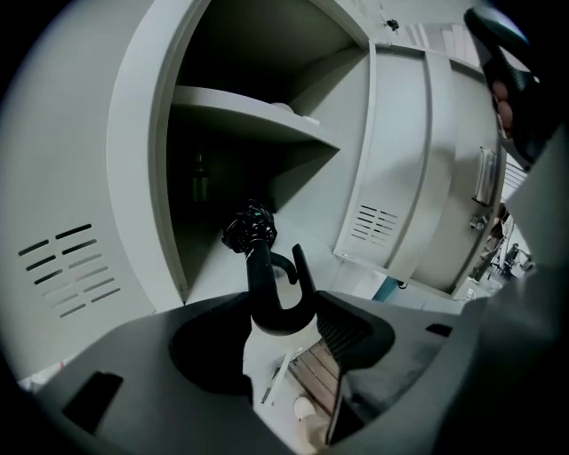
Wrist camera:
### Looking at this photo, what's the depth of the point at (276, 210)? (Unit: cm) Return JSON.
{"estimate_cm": 44.3}

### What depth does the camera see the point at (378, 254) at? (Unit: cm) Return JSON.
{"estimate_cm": 22.1}

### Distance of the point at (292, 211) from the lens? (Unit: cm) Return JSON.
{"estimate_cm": 37.4}

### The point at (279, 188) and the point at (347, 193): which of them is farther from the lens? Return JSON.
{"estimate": "point at (279, 188)"}

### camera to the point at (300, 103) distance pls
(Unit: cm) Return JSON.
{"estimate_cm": 27.5}

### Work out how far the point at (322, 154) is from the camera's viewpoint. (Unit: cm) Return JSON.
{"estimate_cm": 26.6}

